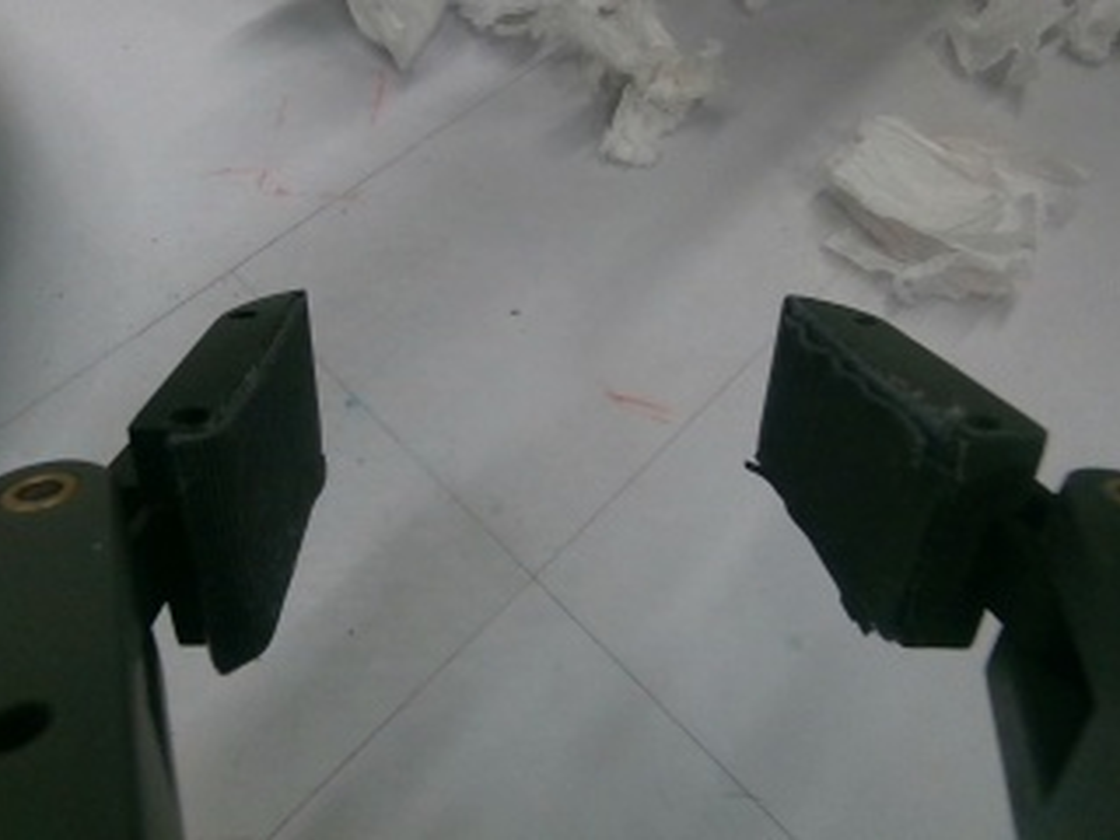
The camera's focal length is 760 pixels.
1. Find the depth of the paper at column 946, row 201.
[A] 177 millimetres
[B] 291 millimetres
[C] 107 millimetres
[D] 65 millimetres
A
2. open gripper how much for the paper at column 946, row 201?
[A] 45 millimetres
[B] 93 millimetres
A
